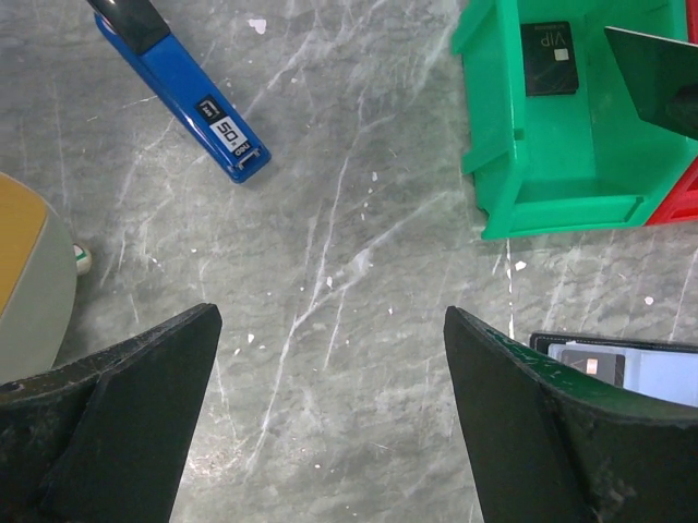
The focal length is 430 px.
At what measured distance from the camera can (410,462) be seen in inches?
12.14

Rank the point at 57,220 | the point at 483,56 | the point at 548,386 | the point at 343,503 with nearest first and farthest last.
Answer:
the point at 548,386, the point at 57,220, the point at 483,56, the point at 343,503

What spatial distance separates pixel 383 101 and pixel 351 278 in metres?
0.132

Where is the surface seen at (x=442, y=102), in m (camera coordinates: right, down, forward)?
(0.070, -0.121, 0.319)

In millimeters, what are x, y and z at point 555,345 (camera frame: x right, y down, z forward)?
(157, 62, 322)

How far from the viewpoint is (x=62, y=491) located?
2.86 inches

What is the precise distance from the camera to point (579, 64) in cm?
33.1

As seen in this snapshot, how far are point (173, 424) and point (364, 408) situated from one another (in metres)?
0.206

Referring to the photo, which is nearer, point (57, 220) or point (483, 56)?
point (57, 220)

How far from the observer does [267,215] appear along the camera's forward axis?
0.301 meters

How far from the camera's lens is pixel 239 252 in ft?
0.976

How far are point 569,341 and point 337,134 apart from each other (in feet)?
0.770

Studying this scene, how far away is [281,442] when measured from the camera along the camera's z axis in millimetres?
298

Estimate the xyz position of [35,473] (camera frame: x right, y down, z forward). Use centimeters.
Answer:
(-4.9, 3.3, 6.6)

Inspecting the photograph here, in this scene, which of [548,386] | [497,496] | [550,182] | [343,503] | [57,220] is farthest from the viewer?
[550,182]

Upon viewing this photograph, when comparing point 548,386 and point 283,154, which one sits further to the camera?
point 283,154

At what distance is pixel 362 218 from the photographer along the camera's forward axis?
0.309 m

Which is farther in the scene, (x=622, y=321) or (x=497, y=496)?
(x=622, y=321)

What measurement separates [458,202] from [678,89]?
0.141 meters

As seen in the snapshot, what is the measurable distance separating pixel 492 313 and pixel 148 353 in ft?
0.877

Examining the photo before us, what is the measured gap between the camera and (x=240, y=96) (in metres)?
0.300

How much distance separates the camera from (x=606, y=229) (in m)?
0.332

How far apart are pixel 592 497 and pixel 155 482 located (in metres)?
0.098
